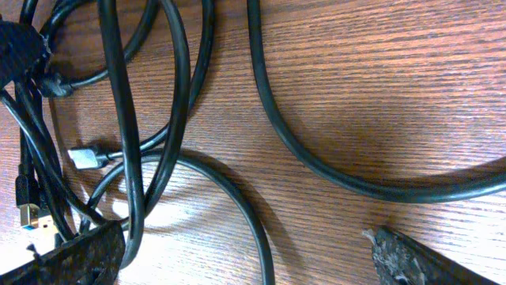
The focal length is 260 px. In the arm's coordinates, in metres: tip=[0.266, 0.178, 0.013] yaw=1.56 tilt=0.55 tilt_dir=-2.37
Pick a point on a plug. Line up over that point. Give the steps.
Plug: at (88, 157)
Spot straight below the gripper: (271, 215)
Error right in the image ≈ -0.117 m
Error up in the image ≈ 0.022 m
Image right, in the arm's axes = (cos(yaw), sin(yaw)) = (cos(1.56), sin(1.56)) = (0.011, 1.000)
Image up, in the arm's axes = (-sin(yaw), cos(yaw)) = (-1.000, 0.011)
Move = error right × image right + error up × image up = -0.117 × (0.011, 1.000) + 0.022 × (-1.000, 0.011) = (-0.023, -0.117) m
Goal = tip + move = (0.266, 0.178) + (-0.023, -0.117) = (0.243, 0.061) m
Distance to move = √((-0.023)² + (-0.117)²) = 0.119 m
Lined up to begin with (within 0.02 m)? 0.119 ≥ 0.02, so no
